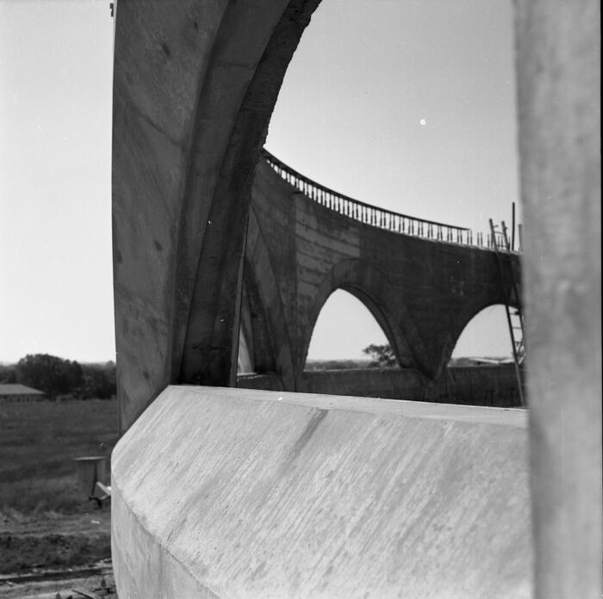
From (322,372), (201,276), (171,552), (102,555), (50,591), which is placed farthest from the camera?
(322,372)

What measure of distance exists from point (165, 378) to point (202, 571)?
168 centimetres

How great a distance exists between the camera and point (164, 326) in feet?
9.18

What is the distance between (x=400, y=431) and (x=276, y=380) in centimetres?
857

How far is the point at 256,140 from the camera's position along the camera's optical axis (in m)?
2.80

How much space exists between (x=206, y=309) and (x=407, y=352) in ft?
44.5

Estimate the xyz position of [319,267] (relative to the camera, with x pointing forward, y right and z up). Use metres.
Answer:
(11.86, 0.29, 0.54)

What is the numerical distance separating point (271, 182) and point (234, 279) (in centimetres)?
684

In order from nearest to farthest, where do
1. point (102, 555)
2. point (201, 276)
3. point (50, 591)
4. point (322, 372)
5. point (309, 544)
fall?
point (309, 544) < point (201, 276) < point (50, 591) < point (102, 555) < point (322, 372)

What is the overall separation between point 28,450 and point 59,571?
14915 millimetres

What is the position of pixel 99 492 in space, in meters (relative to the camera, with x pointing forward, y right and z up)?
(11.91, -3.38, -3.24)

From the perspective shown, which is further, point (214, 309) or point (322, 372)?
point (322, 372)

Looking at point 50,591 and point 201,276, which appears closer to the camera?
point 201,276

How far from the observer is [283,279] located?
10.3 m

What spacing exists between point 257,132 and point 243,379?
5.67 meters

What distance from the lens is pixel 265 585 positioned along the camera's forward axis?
1.07 metres

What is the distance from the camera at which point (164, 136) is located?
2.43 metres

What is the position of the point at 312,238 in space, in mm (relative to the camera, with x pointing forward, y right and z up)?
(11586, 175, 990)

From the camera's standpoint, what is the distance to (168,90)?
2.36 meters

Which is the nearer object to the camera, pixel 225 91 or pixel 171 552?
pixel 171 552

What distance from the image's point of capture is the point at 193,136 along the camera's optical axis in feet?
8.23

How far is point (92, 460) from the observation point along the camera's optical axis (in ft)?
37.7

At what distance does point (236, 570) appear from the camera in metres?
1.15
